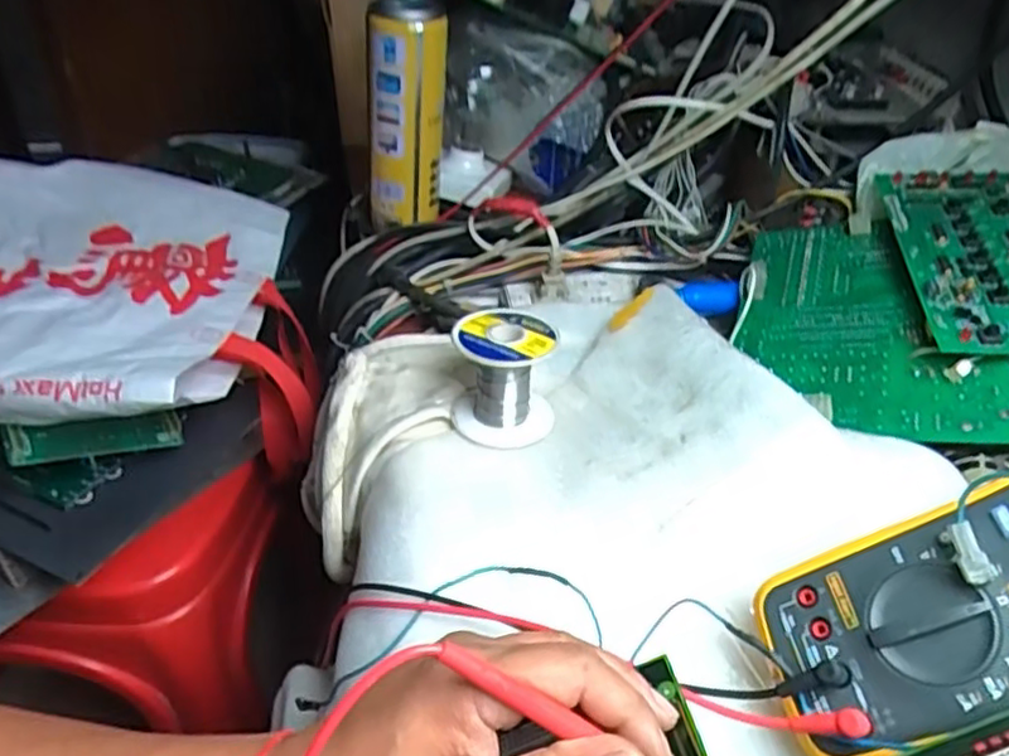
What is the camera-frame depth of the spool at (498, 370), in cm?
48.5
